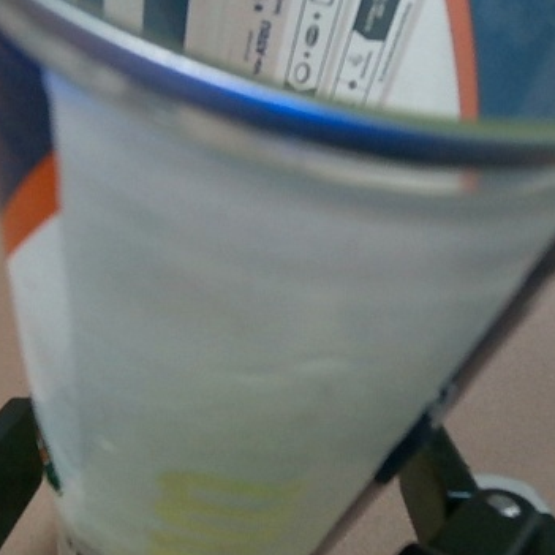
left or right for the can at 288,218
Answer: right
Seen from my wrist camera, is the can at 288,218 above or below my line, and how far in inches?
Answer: 2.7 in up
